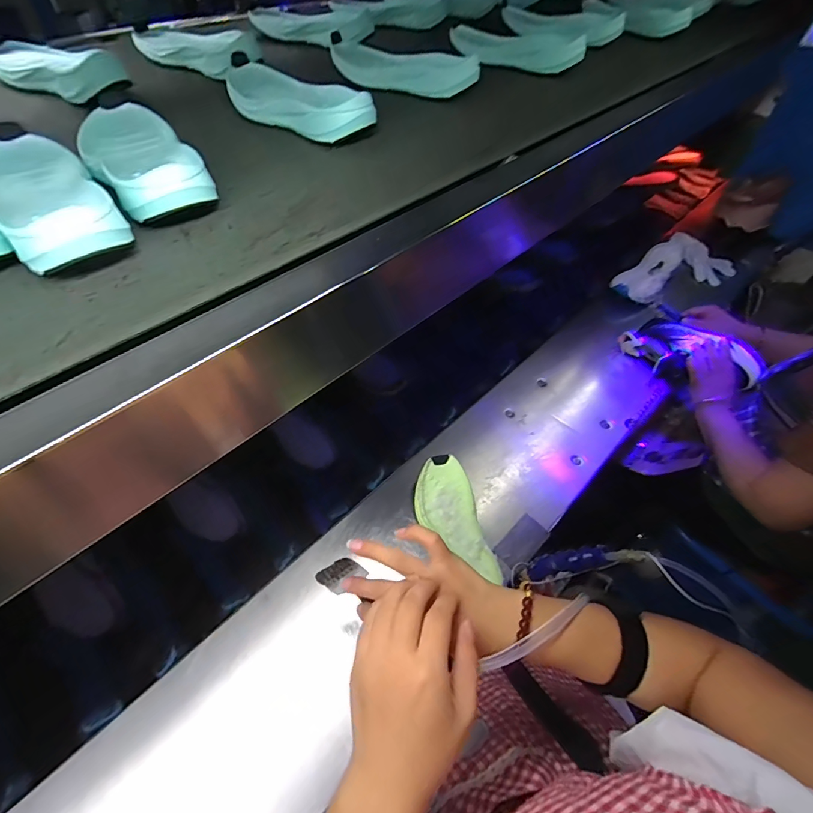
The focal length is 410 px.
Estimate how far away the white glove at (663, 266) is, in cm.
102.6
